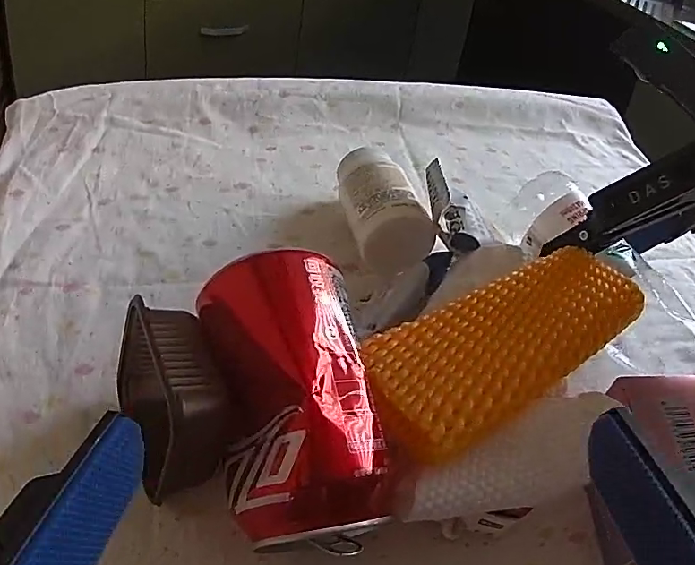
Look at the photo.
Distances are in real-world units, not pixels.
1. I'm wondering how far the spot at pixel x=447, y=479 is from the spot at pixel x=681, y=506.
Estimated: 121 millimeters.
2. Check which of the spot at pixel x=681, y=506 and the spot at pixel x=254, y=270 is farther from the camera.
It would be the spot at pixel x=254, y=270.
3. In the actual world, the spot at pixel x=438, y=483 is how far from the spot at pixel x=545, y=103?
approx 464 millimeters
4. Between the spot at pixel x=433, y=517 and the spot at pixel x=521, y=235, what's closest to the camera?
The nearer one is the spot at pixel x=433, y=517.
